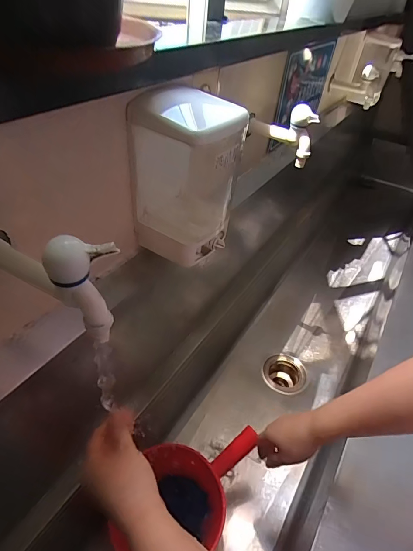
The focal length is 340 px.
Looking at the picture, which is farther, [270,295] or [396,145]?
[396,145]

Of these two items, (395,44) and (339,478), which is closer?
(339,478)

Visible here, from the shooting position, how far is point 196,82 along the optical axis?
1.454ft

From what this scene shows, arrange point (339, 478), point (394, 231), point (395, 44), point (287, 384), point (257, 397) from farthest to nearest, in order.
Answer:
point (394, 231) > point (395, 44) > point (287, 384) > point (257, 397) > point (339, 478)

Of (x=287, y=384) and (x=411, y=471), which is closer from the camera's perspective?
(x=411, y=471)

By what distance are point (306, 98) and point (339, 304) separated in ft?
1.986

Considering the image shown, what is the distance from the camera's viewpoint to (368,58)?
41.90 inches

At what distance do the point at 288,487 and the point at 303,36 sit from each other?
2.859 ft

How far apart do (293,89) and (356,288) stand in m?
0.640

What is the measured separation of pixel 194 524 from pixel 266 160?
0.718 m

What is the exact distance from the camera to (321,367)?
35.63 inches

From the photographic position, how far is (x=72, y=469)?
49.4cm

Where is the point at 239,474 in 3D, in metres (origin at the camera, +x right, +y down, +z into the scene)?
(0.067, 0.410, 0.706)

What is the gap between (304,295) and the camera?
120.4 cm

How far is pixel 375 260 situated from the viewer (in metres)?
1.250

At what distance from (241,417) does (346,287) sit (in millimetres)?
600

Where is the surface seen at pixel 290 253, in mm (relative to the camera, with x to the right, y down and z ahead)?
(286, -76, 1161)

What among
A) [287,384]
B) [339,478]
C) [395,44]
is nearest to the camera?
[339,478]

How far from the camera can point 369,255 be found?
4.205 ft

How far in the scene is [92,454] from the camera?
370 millimetres

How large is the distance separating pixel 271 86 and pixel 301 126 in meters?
0.142

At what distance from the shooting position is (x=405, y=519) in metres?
0.487

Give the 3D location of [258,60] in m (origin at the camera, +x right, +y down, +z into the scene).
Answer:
(0.086, -0.354, 0.565)
